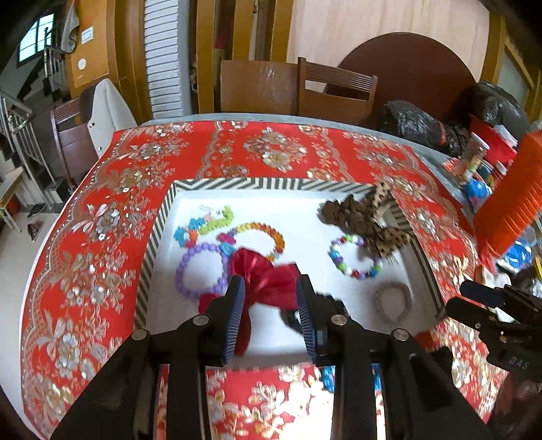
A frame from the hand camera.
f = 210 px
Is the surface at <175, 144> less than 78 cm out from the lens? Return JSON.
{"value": true}
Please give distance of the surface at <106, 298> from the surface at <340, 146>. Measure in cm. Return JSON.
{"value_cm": 52.8}
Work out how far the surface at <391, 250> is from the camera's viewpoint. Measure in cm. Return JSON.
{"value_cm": 21.2}
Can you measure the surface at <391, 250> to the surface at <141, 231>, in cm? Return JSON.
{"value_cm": 32.2}
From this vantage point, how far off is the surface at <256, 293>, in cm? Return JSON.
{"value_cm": 19.0}
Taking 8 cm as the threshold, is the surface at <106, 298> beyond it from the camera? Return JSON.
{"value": true}
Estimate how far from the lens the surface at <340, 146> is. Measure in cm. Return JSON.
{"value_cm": 44.8}
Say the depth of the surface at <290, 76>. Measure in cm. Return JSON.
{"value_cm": 73.5}
